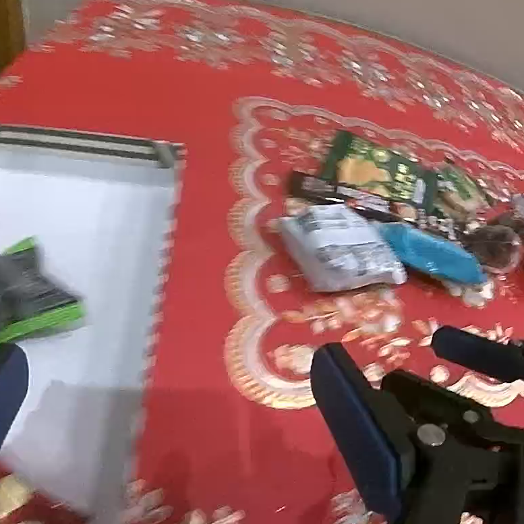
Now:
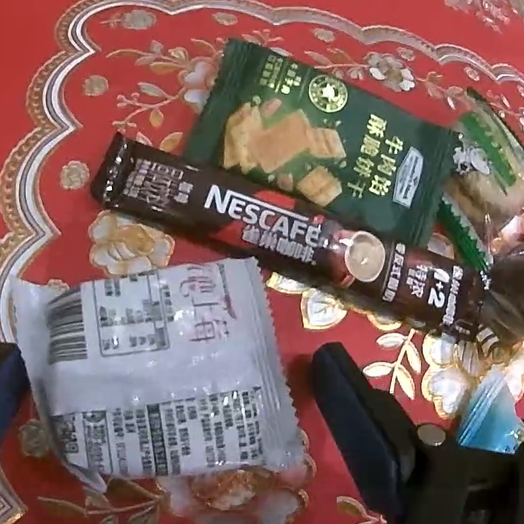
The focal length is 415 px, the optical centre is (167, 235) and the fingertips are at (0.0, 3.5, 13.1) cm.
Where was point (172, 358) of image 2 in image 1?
[354, 232]
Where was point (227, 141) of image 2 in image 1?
[339, 172]
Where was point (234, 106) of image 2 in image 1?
[340, 157]
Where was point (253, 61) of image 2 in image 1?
[347, 138]
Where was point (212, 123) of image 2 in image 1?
[330, 164]
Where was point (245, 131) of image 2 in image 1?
[347, 168]
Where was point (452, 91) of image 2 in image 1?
[437, 163]
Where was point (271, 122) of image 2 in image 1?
[358, 164]
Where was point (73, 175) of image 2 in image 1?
[270, 179]
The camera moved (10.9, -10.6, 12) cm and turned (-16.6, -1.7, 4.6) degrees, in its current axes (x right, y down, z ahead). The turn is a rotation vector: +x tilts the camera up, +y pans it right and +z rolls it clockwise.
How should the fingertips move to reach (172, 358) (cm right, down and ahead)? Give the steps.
In image 1: (354, 232)
Lens distortion: large, but it mostly cancels out here
With the camera's turn undone = (354, 232) rotated by (16.6, 1.7, -4.6) degrees = (373, 90)
Disparity in y = 90 - 358 = -268 px
Pixels from centre = 90 - 235 = -145 px
Depth = (focal length * move down - pixels from centre * move ahead) / disparity = (415 * (-10.6) - (-145) * 12) / (-268) = (-4399 - (-1740)) / (-268) = -2659 / (-268) = 9.9 cm
Right of the camera ≈ 0.1 cm
Down from the camera ≈ 3.1 cm
From the fingertips = (right, down, depth) - fingertips = (0.1, 3.1, 9.9) - (0.0, 3.5, 13.1) = (0.1, -0.4, -3.2) cm
If I closed now, would that point be between the fingertips? maybe
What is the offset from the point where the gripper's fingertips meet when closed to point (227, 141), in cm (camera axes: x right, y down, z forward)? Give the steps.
In image 1: (339, 172)
Lens distortion: too large to triangulate
Estimated depth ≈ 14.0 cm
Right of the camera = (x - centre x) * depth / focal length = (227 - 167) * 14.0 / 415 = 2.0 cm
Down from the camera = (y - centre y) * depth / focal length = (141 - 235) * 14.0 / 415 = -3.2 cm
From the fingertips = (right, down, depth) - fingertips = (2.0, -3.2, 14.0) - (0.0, 3.5, 13.1) = (2.0, -6.7, 0.9) cm
If I closed now, would that point be between the fingertips? no
